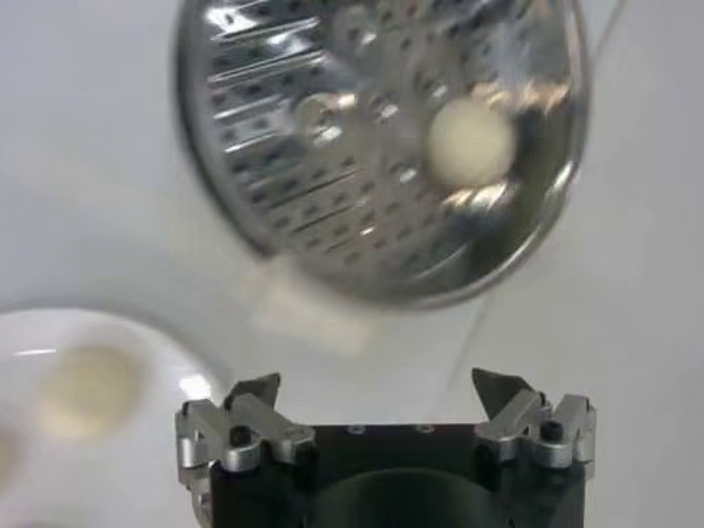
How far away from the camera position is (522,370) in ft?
2.061

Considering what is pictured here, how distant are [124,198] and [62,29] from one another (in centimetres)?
14.6

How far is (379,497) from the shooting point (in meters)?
0.129

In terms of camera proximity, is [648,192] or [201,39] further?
[648,192]

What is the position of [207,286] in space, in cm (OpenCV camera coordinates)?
(-14.2, 2.2, 46.5)

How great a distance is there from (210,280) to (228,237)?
4.6 cm

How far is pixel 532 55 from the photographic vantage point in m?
0.390

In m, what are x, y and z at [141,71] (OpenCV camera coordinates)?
(-0.189, -0.173, 0.427)

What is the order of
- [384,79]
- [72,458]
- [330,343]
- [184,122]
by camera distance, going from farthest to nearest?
[330,343] > [72,458] > [384,79] > [184,122]

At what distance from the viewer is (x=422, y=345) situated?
56.8cm

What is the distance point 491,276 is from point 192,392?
29.9 cm

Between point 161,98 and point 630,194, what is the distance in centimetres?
62.6

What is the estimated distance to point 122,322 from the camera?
41.6cm

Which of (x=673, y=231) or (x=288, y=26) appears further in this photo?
(x=673, y=231)

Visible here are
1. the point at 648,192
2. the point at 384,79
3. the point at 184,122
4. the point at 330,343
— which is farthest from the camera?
the point at 648,192

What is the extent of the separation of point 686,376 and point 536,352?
315 mm

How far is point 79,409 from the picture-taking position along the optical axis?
42.3 centimetres

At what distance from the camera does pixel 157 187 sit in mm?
439

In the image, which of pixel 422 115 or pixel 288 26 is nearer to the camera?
pixel 288 26

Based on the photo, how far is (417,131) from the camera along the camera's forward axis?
38.0 centimetres

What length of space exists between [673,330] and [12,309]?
0.874 meters

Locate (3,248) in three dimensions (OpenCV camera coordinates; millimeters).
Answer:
(-292, -12, 396)

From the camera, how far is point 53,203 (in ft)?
1.337
